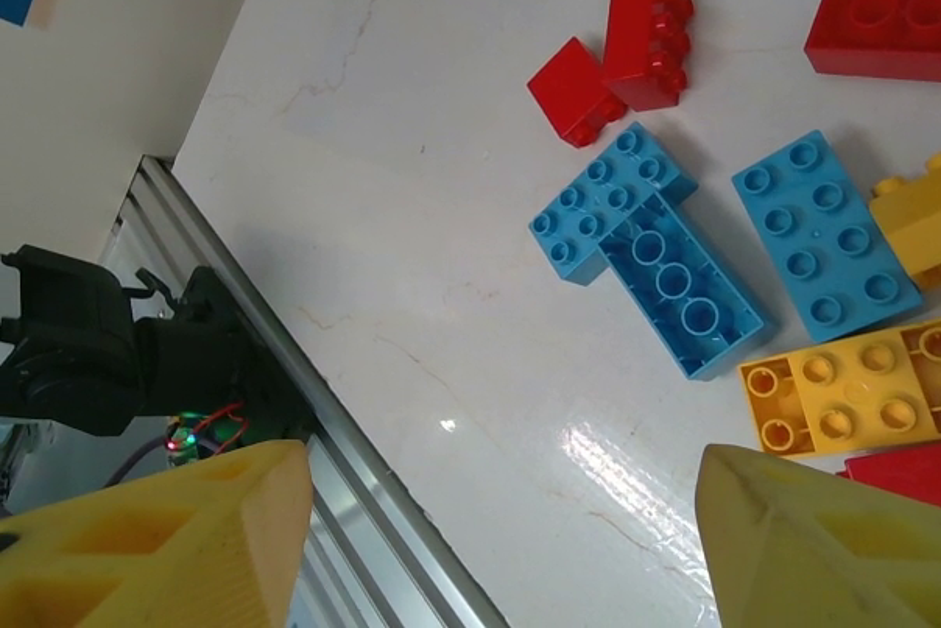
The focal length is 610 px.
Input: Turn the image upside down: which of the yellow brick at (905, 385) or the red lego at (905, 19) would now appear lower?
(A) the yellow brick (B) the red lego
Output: B
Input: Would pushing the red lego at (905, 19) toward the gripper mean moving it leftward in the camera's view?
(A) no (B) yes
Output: B
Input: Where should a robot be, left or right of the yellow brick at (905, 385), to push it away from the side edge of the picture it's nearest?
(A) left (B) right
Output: B
